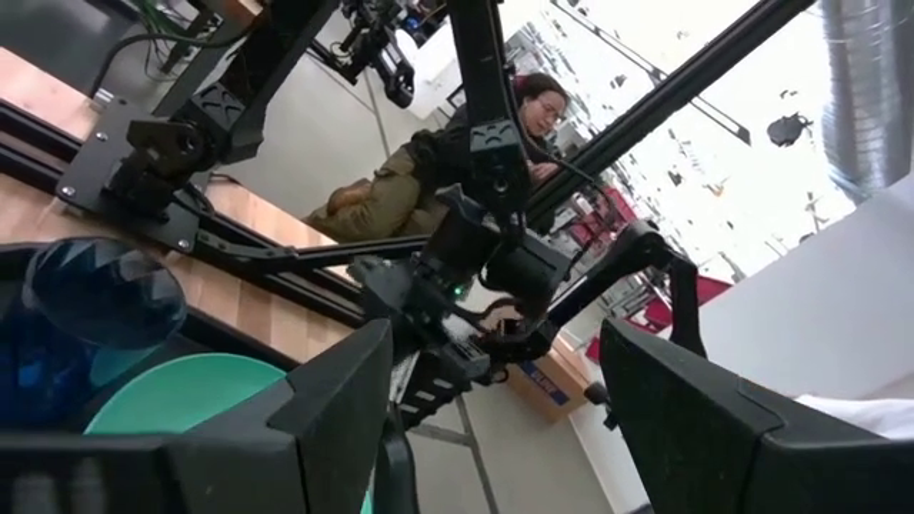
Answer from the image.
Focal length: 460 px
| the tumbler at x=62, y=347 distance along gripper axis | 15.9 cm |
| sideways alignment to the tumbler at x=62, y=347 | 26.6 cm to the left |
